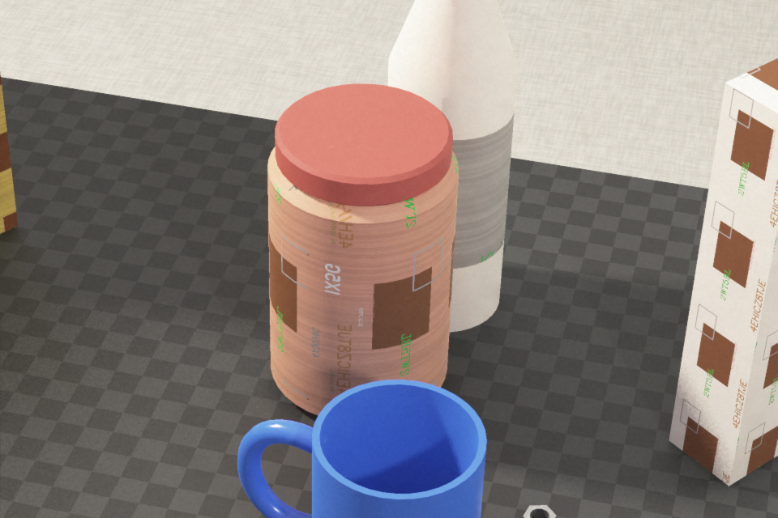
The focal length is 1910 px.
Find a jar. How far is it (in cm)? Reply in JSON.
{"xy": [360, 241], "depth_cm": 82.0}
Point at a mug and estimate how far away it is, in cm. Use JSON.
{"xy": [379, 455], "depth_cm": 80.8}
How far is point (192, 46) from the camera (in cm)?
285.3
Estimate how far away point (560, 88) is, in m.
2.79
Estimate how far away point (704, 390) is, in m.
0.85
